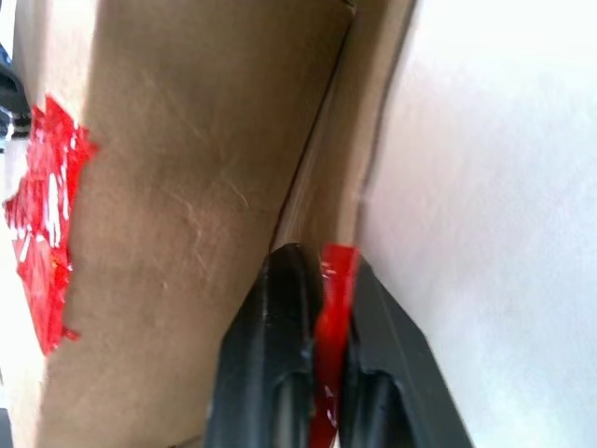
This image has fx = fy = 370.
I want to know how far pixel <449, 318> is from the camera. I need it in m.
0.087m

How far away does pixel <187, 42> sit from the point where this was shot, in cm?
6.4cm

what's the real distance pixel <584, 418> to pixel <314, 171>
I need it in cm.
7.9cm

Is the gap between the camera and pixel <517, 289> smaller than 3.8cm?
no

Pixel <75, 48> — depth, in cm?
6.2cm

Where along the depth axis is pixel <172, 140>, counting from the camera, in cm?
6.9cm

